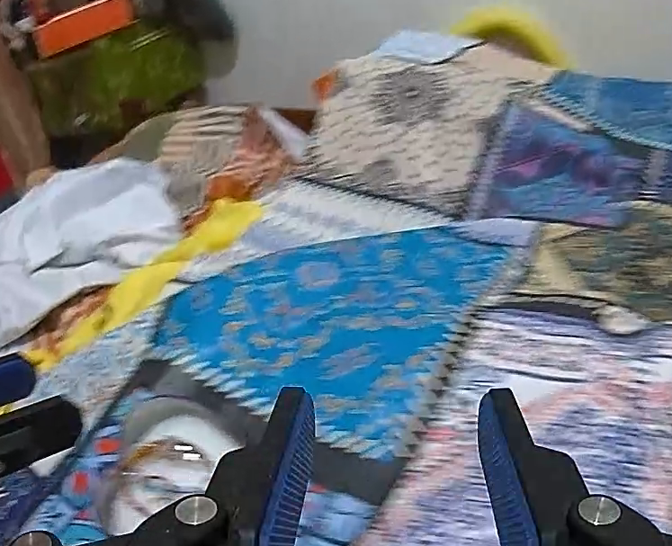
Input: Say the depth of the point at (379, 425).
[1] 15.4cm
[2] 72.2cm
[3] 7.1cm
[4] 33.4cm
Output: [4] 33.4cm
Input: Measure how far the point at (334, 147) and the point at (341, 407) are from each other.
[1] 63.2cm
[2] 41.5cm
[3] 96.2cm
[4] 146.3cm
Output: [2] 41.5cm
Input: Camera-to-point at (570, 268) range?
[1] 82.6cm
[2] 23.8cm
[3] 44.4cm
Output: [3] 44.4cm
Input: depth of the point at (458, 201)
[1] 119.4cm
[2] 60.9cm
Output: [2] 60.9cm
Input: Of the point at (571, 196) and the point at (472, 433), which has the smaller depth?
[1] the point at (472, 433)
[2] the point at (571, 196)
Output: [1] the point at (472, 433)
